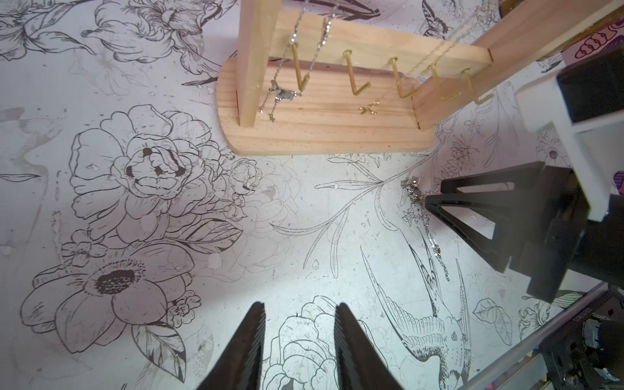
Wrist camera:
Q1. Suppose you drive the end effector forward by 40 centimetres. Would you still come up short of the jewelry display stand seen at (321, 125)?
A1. No.

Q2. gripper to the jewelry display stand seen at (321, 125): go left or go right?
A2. Right.

